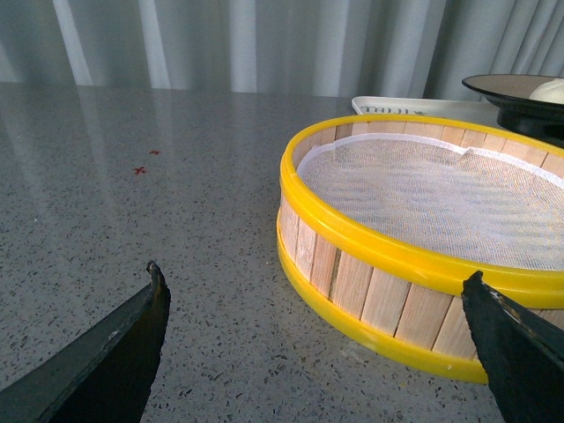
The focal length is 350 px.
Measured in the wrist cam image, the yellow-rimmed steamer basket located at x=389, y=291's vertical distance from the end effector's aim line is 4.3 cm down.
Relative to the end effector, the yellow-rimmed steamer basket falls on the right.
